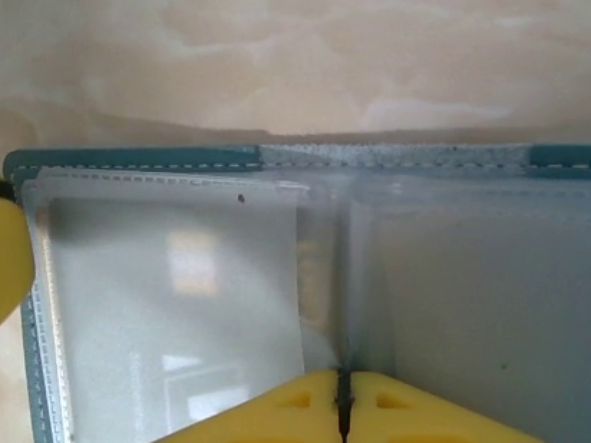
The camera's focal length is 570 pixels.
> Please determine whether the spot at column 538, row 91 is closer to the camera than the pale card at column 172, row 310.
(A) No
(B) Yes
B
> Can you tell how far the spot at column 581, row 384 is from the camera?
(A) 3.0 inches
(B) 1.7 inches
A
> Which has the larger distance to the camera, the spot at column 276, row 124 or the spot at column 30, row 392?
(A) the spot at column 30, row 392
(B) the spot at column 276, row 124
A
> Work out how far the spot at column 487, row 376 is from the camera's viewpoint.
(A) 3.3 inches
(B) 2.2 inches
A
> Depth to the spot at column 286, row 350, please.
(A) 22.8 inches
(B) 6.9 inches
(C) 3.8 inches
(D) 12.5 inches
C
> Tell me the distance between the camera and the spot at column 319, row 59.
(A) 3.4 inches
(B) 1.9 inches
A
